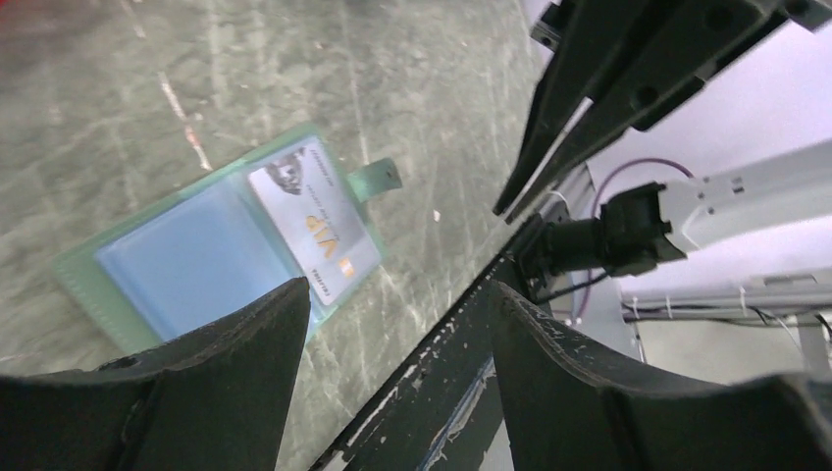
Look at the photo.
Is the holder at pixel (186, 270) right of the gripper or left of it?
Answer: I'd say left.
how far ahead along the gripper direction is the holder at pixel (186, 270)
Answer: 29 millimeters forward.
